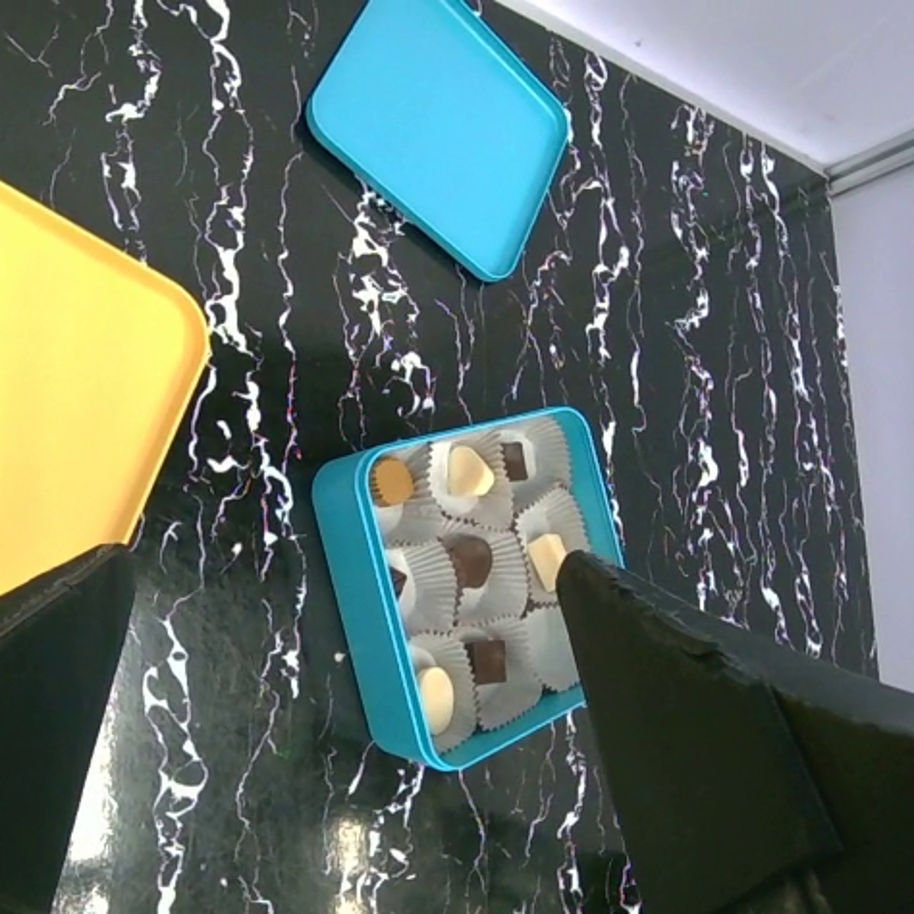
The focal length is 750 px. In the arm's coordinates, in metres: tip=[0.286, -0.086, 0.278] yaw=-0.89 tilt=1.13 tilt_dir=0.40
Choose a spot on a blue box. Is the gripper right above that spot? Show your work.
Blue box: at (349, 535)
Where the gripper would land: (76, 593)
Error right in the image ≈ 0.138 m
Error up in the image ≈ 0.034 m
Image right, in the arm's axes = (cos(yaw), sin(yaw)) = (cos(-0.89), sin(-0.89)) = (0.629, -0.777)
Image up, in the arm's axes = (-sin(yaw), cos(yaw)) = (0.777, 0.629)
Move = error right × image right + error up × image up = 0.138 × (0.629, -0.777) + 0.034 × (0.777, 0.629) = (0.113, -0.086) m
New position = tip + move = (0.286, -0.086) + (0.113, -0.086) = (0.399, -0.172) m
Length of the move = √(0.113² + (-0.086)²) = 0.142 m
Lined up (within 0.02 m)? 0.142 ≥ 0.02, so no
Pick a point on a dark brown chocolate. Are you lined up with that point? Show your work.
Dark brown chocolate: at (488, 654)
Where the gripper would land: (76, 593)
Error right in the image ≈ 0.250 m
Error up in the image ≈ -0.034 m
Image right, in the arm's axes = (cos(yaw), sin(yaw)) = (cos(-0.89), sin(-0.89)) = (0.629, -0.777)
Image up, in the arm's axes = (-sin(yaw), cos(yaw)) = (0.777, 0.629)
Move = error right × image right + error up × image up = 0.250 × (0.629, -0.777) + (-0.034) × (0.777, 0.629) = (0.131, -0.216) m
New position = tip + move = (0.286, -0.086) + (0.131, -0.216) = (0.417, -0.302) m
Length of the move = √(0.131² + (-0.216)²) = 0.253 m
Lined up (within 0.02 m)? 0.253 ≥ 0.02, so no
